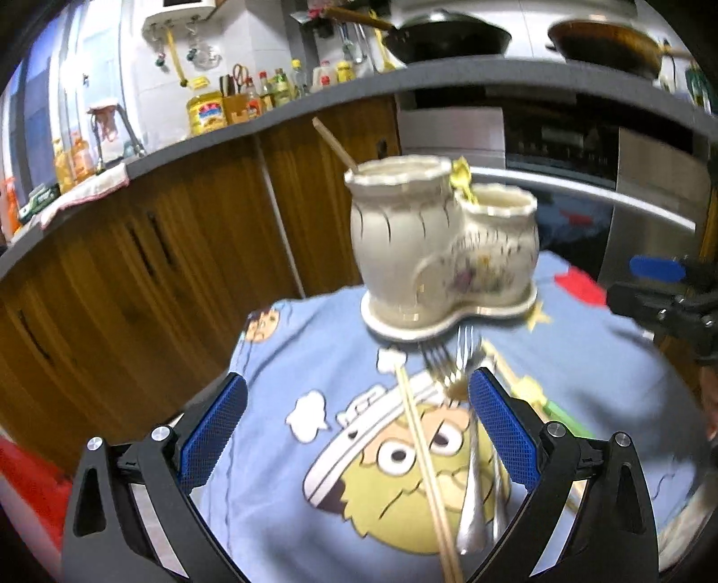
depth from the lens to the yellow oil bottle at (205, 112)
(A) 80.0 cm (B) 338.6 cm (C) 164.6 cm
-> A
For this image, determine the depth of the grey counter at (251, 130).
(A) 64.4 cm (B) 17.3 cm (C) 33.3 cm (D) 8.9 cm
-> A
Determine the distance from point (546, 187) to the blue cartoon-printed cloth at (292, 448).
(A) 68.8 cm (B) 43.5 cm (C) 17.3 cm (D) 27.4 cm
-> B
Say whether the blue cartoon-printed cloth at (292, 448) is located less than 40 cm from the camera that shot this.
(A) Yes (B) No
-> A
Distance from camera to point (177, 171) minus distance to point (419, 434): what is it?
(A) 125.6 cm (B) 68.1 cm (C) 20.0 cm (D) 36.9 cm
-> D
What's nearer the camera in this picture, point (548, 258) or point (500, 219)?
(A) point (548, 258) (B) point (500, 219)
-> B
